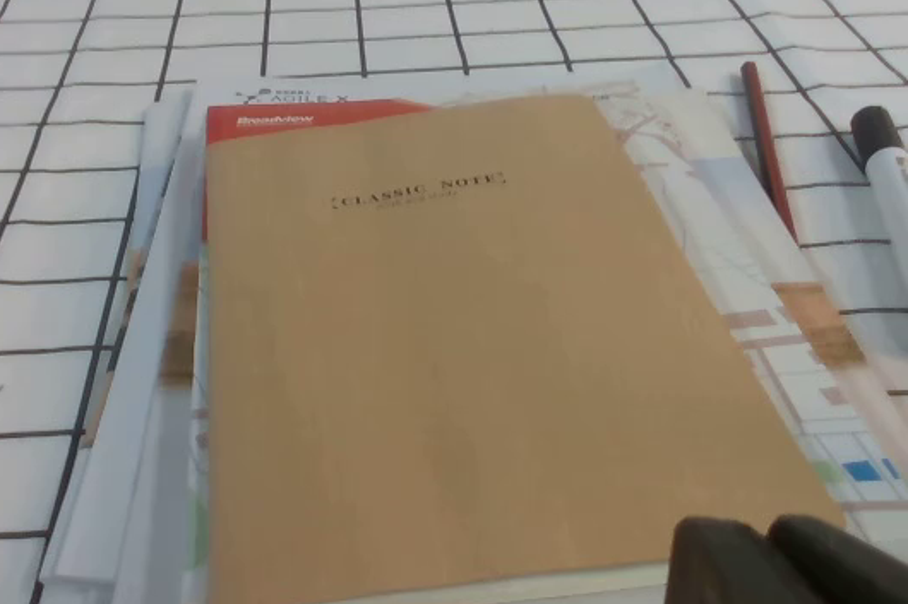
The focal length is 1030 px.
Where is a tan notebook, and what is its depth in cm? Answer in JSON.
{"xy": [482, 346], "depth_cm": 28.0}
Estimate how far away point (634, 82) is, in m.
0.419
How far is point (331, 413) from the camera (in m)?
0.264
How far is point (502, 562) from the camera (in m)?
0.225
